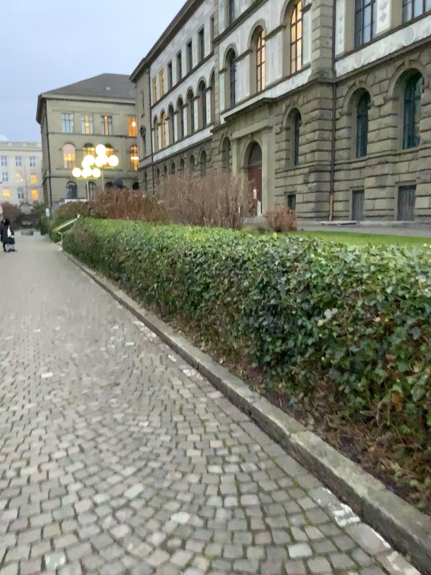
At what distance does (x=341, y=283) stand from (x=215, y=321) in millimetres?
1972

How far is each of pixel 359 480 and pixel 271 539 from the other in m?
0.59

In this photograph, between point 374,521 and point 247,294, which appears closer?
point 374,521

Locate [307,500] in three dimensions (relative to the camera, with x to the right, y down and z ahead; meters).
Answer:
(0.47, 1.11, 2.40)

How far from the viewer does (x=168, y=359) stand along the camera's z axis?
485 cm

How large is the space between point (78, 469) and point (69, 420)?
74 centimetres

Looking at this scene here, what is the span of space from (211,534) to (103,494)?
2.14 feet

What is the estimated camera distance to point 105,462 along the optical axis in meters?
2.81

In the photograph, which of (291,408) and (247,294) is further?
(247,294)

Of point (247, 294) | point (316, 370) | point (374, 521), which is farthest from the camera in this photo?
point (247, 294)

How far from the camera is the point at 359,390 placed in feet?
9.23

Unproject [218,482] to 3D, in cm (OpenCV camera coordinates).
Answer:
(2, 110, 258)

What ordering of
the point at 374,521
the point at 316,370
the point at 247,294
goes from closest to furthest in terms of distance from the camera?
the point at 374,521 < the point at 316,370 < the point at 247,294

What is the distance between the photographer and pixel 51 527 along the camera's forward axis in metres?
2.23

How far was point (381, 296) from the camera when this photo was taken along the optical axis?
2822 millimetres

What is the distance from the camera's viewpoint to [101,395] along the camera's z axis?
12.7ft

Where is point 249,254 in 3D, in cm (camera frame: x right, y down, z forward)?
(34, -27, 461)

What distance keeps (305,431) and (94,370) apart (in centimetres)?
230

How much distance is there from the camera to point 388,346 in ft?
8.73

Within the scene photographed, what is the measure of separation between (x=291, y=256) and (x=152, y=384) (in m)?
1.63

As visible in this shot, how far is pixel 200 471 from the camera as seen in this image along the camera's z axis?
2.69 meters

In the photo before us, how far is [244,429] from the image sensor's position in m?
3.24
